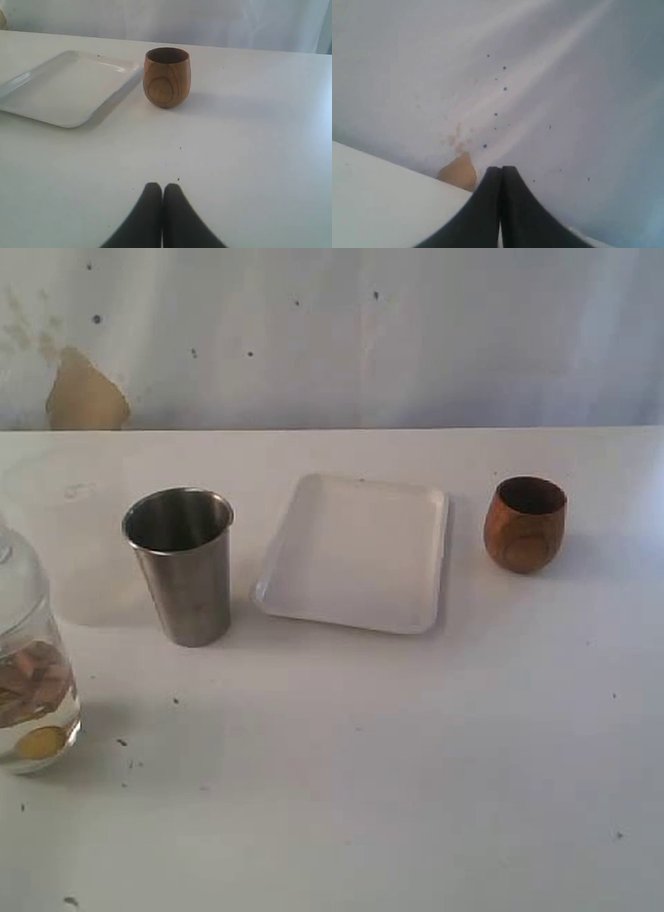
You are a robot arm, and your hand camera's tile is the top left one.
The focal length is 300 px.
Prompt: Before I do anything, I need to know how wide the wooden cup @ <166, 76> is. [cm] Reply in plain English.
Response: The wooden cup @ <166, 76> is roughly 7.2 cm across.

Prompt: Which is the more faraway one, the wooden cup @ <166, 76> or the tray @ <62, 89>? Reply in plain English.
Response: Measured from the camera, the farther of the wooden cup @ <166, 76> and the tray @ <62, 89> is the tray.

